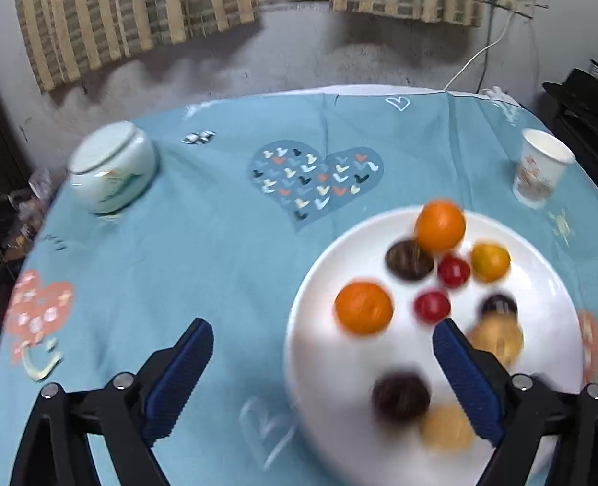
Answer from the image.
Pixel (x=438, y=51) sits 30.2 inches from the camera.
When pixel (x=247, y=423) and pixel (x=169, y=190) are compared by distance to the camera, the closer is pixel (x=247, y=423).
In the comparison between pixel (x=384, y=38) and pixel (x=417, y=130), the closer to the camera is pixel (x=417, y=130).
The depth offset of pixel (x=556, y=339) relative to pixel (x=329, y=460) is 1.3 inches.
The straight-line distance between pixel (x=384, y=38) and pixel (x=438, y=51) is 7.8 inches.
The vector from pixel (x=417, y=130) to pixel (x=556, y=339) has a length of 13.1 inches.
